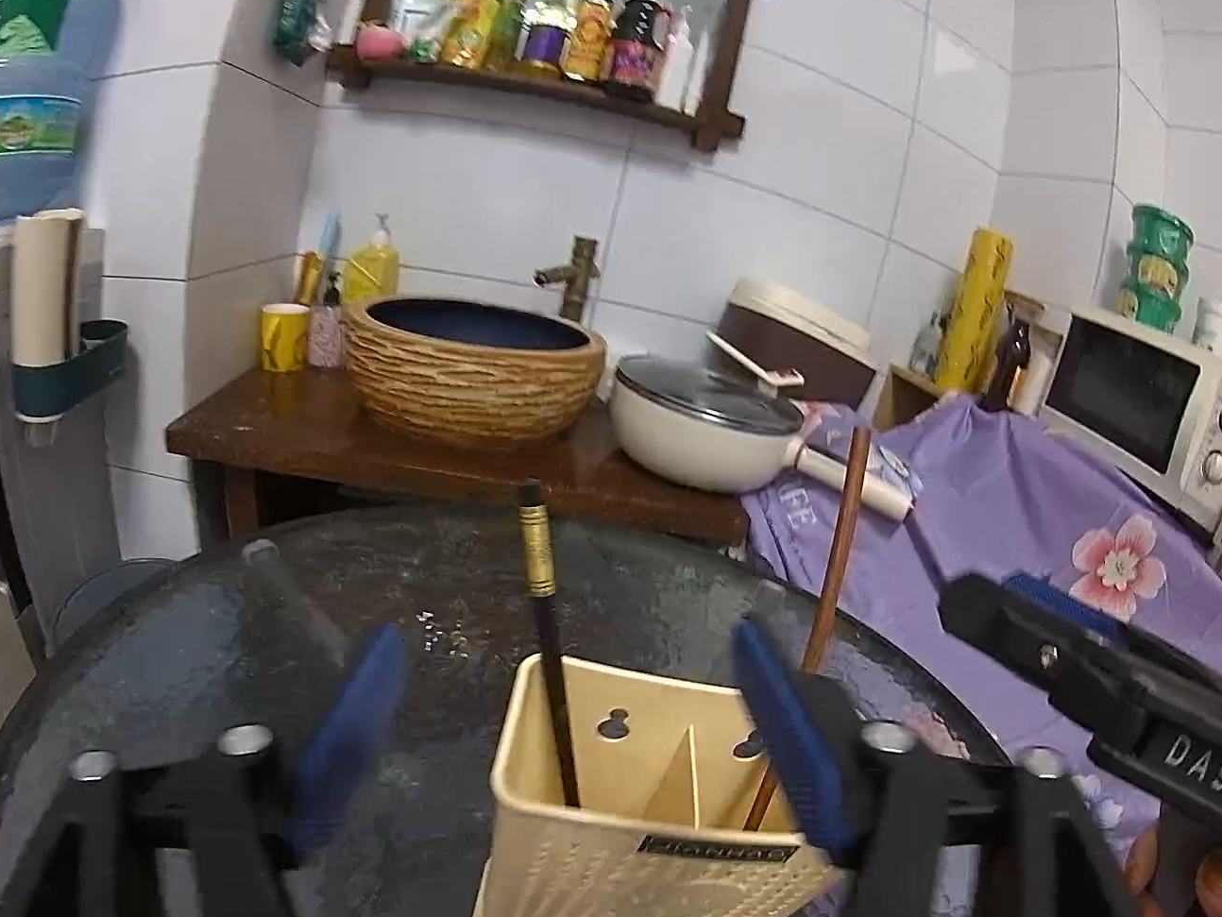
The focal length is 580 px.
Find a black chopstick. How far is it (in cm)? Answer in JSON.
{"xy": [541, 591], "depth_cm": 20.1}
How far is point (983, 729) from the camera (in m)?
0.415
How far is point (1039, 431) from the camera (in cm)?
77.7
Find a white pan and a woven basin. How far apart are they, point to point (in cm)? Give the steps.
White pan: pixel (702, 419), depth ≈ 71.3 cm
Woven basin: pixel (476, 365), depth ≈ 67.5 cm
Difference across the image ≈ 28.3 cm
Depth difference = 71.3 - 67.5 = 3.8 cm
Straight-line distance = sqrt(difference across the image^2 + depth difference^2) = sqrt(28.3^2 + 3.8^2) = 28.6 cm
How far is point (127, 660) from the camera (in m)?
0.308
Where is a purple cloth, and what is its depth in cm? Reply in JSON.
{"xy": [1043, 516], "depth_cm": 68.8}
